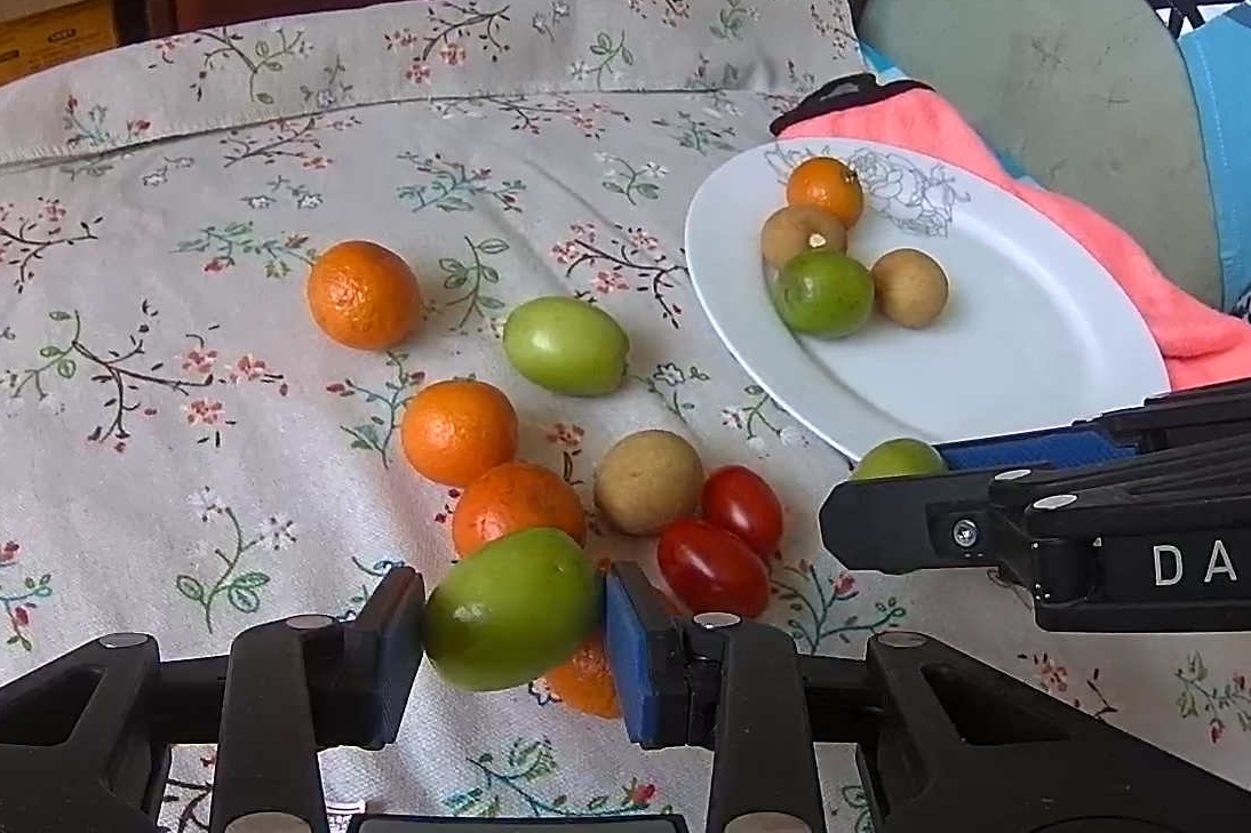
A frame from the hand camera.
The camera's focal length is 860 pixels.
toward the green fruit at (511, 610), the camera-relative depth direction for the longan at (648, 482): closer
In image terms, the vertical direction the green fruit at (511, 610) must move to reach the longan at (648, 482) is up.
